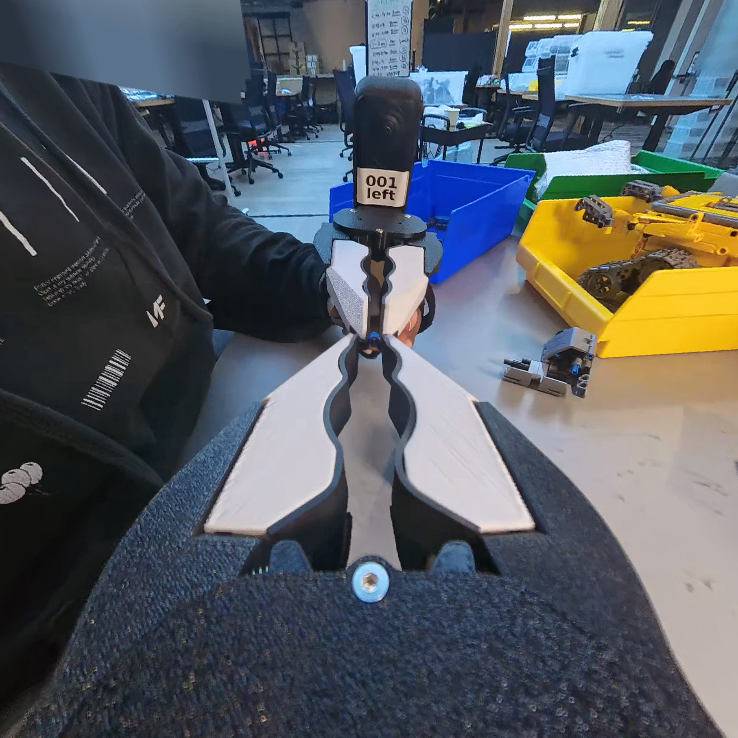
Tell me if the surface at (622, 389) is nearer to the camera than 0.1 m.

no

the depth at the surface at (147, 457)? Give it in m. Reply in plain English.

0.228 m, roughly.

what depth is the surface at (617, 387) at
Give it in m. Reply in plain English.

Close to 0.306 m.

Which is closest to the camera between the surface at (480, 267) and the surface at (241, 284)? Reply in plain English.

Going with the surface at (241, 284).

